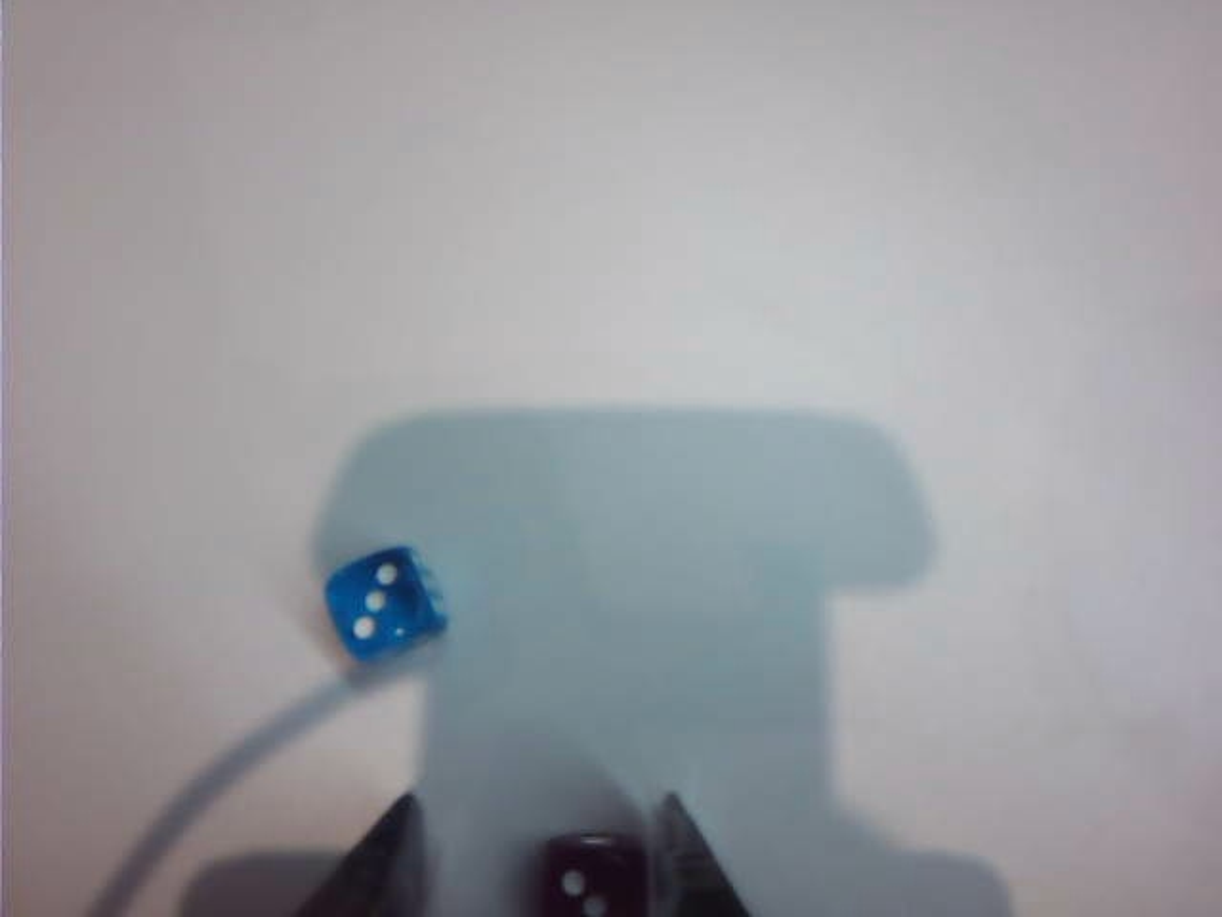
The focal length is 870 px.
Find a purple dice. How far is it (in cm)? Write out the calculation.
Position in the image: (587, 874)
Edges: (539, 875), (648, 875)
Size in the image = 648 - 539 = 109 px
Physical size ~ 1.3 cm
Distance from the camera = focal length * physical size / size in the image = 870 * 1.3 / 109 = 10.4 cm
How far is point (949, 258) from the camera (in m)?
0.131
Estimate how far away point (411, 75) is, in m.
0.140
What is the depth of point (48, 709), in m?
0.116
